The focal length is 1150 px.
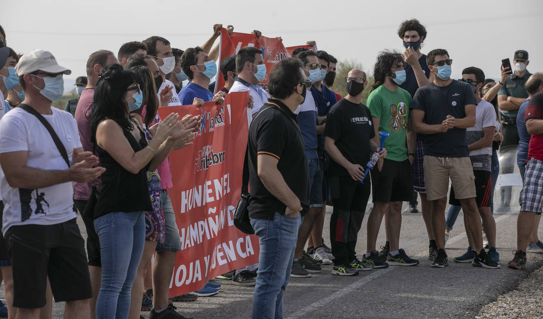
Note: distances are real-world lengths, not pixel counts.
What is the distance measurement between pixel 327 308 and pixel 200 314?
1.16 m

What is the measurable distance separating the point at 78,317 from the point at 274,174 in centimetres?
169

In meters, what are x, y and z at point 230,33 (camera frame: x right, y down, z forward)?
(-0.56, -1.70, 15.55)

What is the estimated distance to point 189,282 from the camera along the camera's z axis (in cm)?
1066

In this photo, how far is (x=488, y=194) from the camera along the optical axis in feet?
49.4

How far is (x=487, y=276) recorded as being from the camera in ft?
42.8

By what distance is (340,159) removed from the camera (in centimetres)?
1334

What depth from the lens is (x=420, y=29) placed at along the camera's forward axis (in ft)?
53.9

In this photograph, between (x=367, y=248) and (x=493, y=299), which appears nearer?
(x=493, y=299)

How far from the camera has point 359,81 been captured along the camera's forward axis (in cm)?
1371

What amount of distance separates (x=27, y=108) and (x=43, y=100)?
6.9 inches

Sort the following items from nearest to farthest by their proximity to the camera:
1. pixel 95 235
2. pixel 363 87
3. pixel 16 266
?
pixel 16 266 < pixel 95 235 < pixel 363 87

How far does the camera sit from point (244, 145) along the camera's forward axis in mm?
12297

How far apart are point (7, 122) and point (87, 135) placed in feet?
6.68

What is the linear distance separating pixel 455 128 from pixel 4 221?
8543mm

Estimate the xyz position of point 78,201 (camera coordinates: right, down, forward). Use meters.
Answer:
(-1.51, 0.32, 8.96)

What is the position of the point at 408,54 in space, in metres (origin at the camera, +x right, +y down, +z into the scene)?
(1.85, -1.43, 15.62)

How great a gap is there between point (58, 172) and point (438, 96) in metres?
8.56

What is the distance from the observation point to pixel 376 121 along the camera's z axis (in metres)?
14.3

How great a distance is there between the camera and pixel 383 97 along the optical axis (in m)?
14.4

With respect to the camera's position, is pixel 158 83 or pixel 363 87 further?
pixel 363 87

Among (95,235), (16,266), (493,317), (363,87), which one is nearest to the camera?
(16,266)
